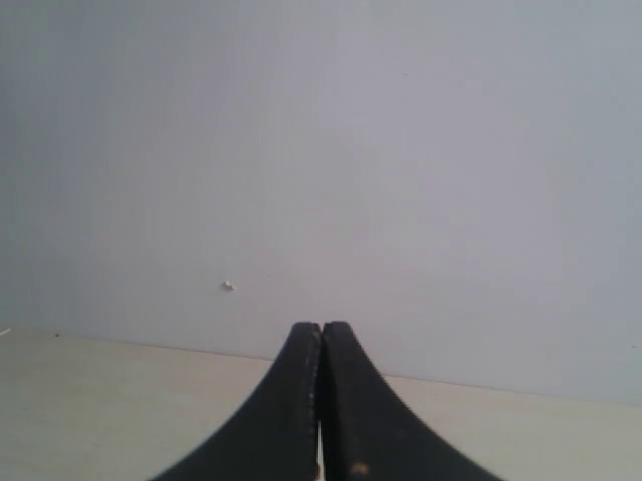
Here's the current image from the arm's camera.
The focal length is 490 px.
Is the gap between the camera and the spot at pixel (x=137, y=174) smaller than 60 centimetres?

No

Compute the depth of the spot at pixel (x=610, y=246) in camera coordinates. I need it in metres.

0.564 metres

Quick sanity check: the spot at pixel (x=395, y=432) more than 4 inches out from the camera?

No

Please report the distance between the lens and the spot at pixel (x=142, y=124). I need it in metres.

0.728 metres

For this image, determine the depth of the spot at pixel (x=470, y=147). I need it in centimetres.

58.1 centimetres

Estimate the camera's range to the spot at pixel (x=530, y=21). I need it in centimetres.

52.0 centimetres

